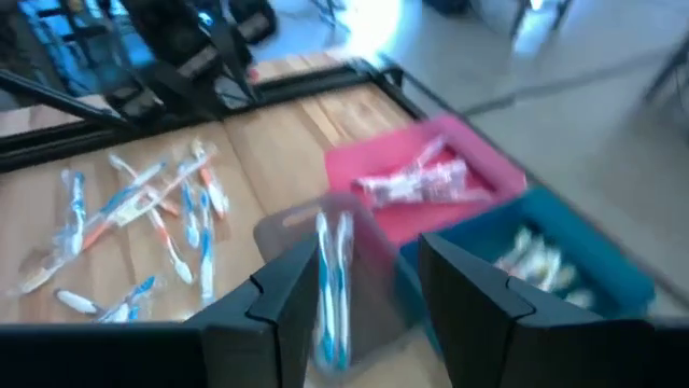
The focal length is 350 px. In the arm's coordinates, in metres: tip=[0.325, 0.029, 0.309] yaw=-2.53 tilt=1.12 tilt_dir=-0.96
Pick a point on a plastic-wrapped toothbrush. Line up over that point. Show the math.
Plastic-wrapped toothbrush: pixel (326, 355)
Going straight down, the gripper lands: below the image
Gap right in the image ≈ -0.030 m
Gap up in the image ≈ 0.063 m
Image right, in the arm's axes = (cos(yaw), sin(yaw)) = (cos(-2.53), sin(-2.53)) = (-0.819, -0.574)
Image up, in the arm's axes = (-sin(yaw), cos(yaw)) = (0.574, -0.819)
Move = gap right × image right + gap up × image up = -0.030 × (-0.819, -0.574) + 0.063 × (0.574, -0.819) = (0.061, -0.034) m
Target = tip + move = (0.325, 0.029) + (0.061, -0.034) = (0.386, -0.005) m
Distance to move = √(0.061² + (-0.034)²) = 0.070 m
Lined up already (within 0.02 m)? 0.070 ≥ 0.02, so no
